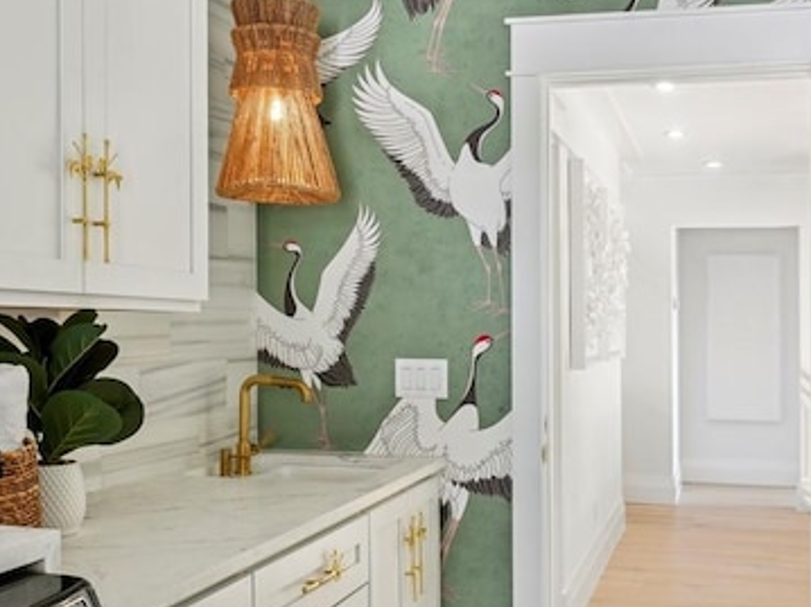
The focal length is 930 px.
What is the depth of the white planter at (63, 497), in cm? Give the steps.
Edges: (63, 461), (69, 535)
Actual span ≈ 13.1 cm
Span in pixels = √((69 - 63)² + (535 - 461)²) = 74 px
Distance = focal length × actual span / span in pixels = 930 × 13.1 / 74 = 164.6 cm
